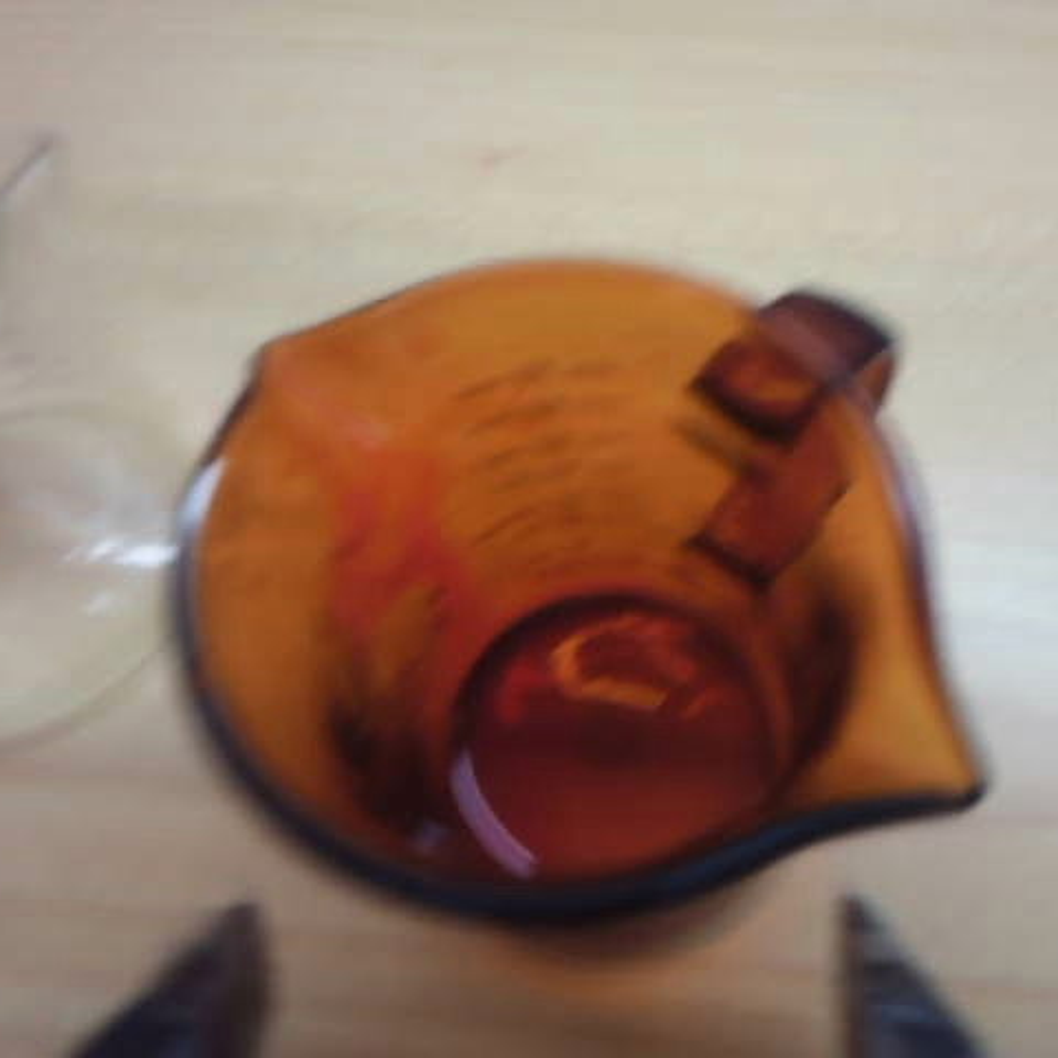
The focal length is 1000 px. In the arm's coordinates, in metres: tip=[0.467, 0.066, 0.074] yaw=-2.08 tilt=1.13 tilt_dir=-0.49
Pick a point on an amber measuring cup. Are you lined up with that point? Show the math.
Amber measuring cup: at (554, 600)
Spot straight below the gripper: (553, 915)
Error right in the image ≈ -0.006 m
Error up in the image ≈ 0.046 m
Image right, in the arm's axes = (cos(yaw), sin(yaw)) = (cos(-2.08), sin(-2.08)) = (-0.487, -0.873)
Image up, in the arm's axes = (-sin(yaw), cos(yaw)) = (0.873, -0.487)
Move = error right × image right + error up × image up = -0.006 × (-0.487, -0.873) + 0.046 × (0.873, -0.487) = (0.043, -0.017) m
Target = tip + move = (0.467, 0.066) + (0.043, -0.017) = (0.510, 0.049) m
Length of the move = √(0.043² + (-0.017)²) = 0.046 m
Lined up (within 0.02 m)? 0.046 ≥ 0.02, so no
